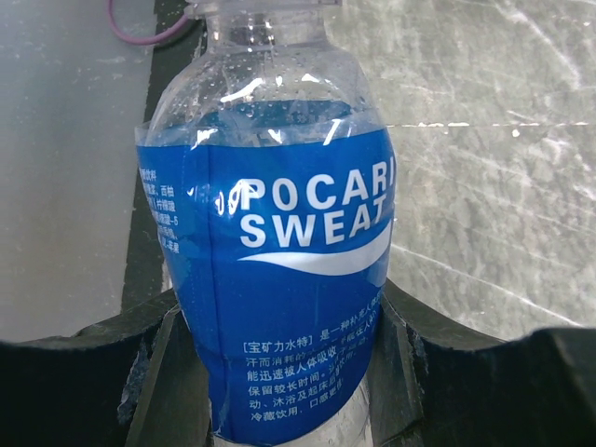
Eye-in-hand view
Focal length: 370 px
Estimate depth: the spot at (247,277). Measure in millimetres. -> Somewhere near 67 millimetres.
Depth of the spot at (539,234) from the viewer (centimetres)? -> I'd estimate 31.7 centimetres.
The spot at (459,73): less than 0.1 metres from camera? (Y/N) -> N
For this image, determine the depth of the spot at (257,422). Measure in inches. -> Its depth is about 3.2 inches.
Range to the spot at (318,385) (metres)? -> It's about 0.082 metres away.
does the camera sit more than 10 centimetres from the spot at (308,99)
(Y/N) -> N
